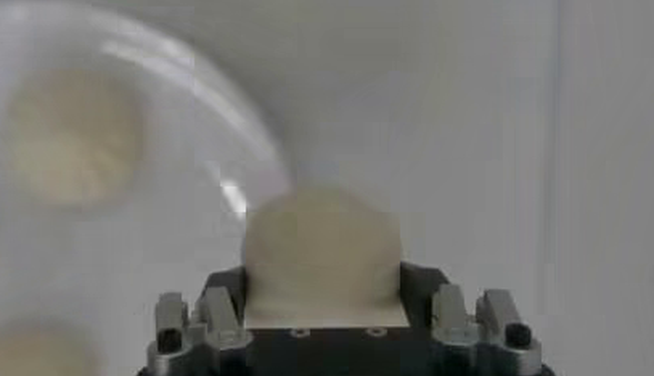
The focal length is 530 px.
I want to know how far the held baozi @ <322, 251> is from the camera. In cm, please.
~21.7 cm
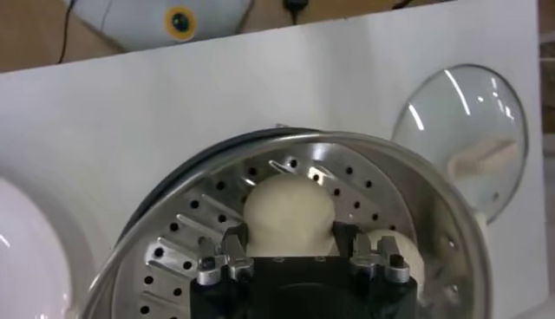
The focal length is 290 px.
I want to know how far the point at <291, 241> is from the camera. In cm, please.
~20.9 cm
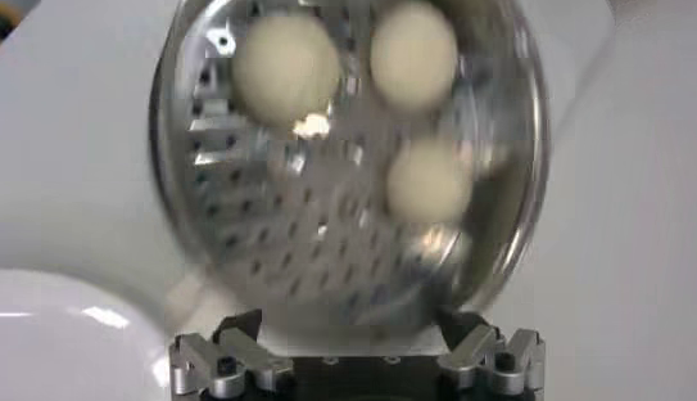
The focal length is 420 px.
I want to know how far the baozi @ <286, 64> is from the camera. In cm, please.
~27.4 cm
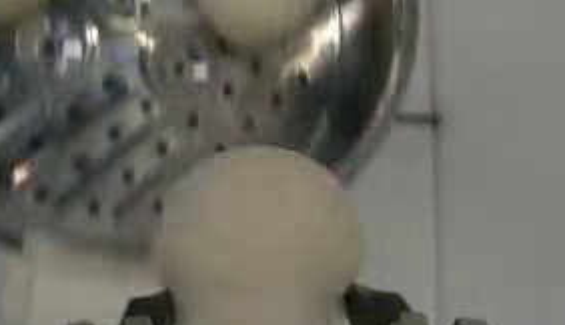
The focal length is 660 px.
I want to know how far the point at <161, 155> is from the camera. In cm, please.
~36.0 cm
